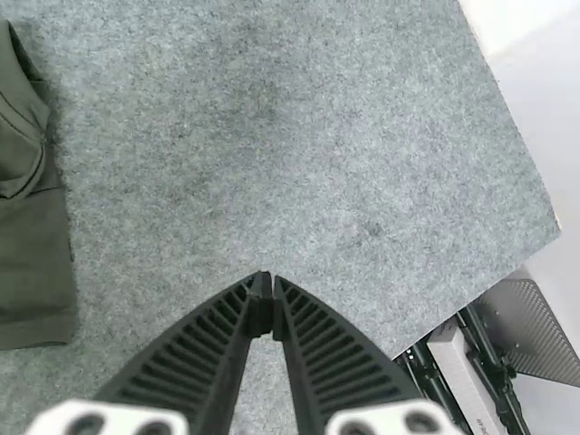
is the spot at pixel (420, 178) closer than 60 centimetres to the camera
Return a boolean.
True
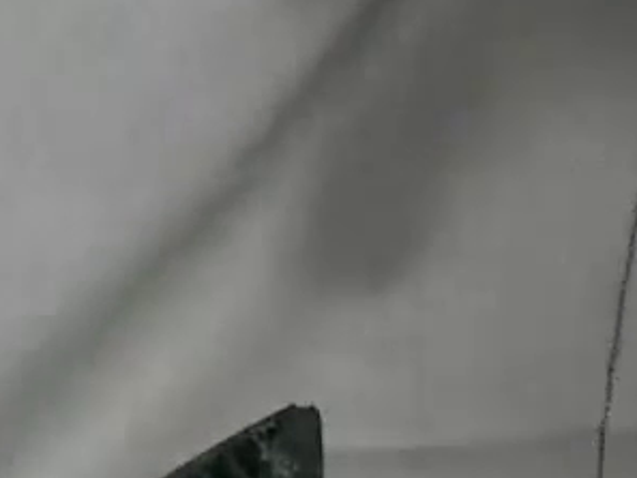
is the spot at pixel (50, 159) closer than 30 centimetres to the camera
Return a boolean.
True
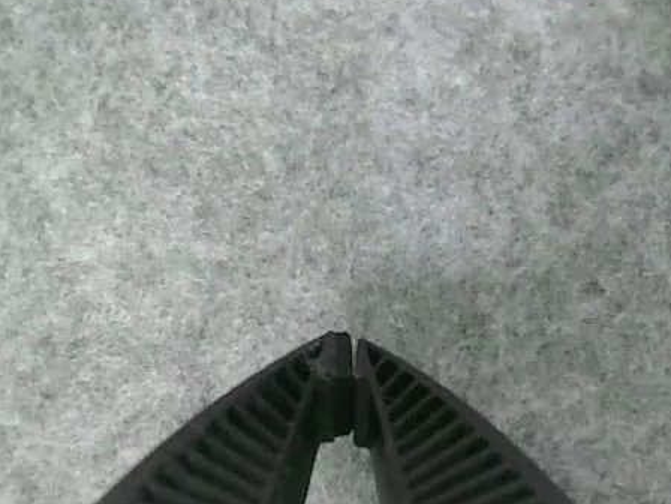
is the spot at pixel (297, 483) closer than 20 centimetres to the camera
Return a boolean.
True
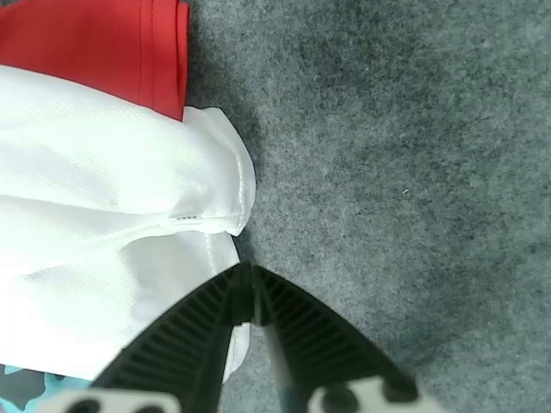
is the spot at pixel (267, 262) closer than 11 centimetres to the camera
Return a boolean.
False
